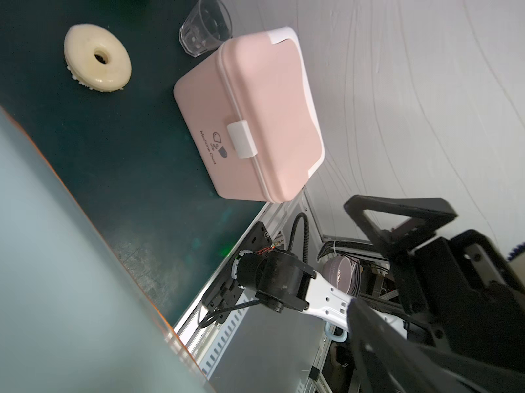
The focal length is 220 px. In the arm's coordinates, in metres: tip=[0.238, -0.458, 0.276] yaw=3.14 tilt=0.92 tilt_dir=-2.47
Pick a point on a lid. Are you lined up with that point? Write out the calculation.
Lid: at (276, 134)
Where the gripper would land if lowered vertically: (95, 243)
Gap right in the image ≈ 0.165 m
Gap up in the image ≈ 0.130 m
Image right, in the arm's axes = (cos(yaw), sin(yaw)) = (cos(3.14), sin(3.14)) = (-1.000, 0.002)
Image up, in the arm's axes = (-sin(yaw), cos(yaw)) = (-0.002, -1.000)
Move = gap right * image right + gap up * image up = 0.165 * (-1.000, 0.002) + 0.130 * (-0.002, -1.000) = (-0.165, -0.130) m
Goal = tip + move = (0.238, -0.458) + (-0.165, -0.130) = (0.073, -0.588) m
Distance to move = sqrt((-0.165)^2 + (-0.130)^2) = 0.210 m
Lined up (within 0.02 m)? 0.210 >= 0.02, so no
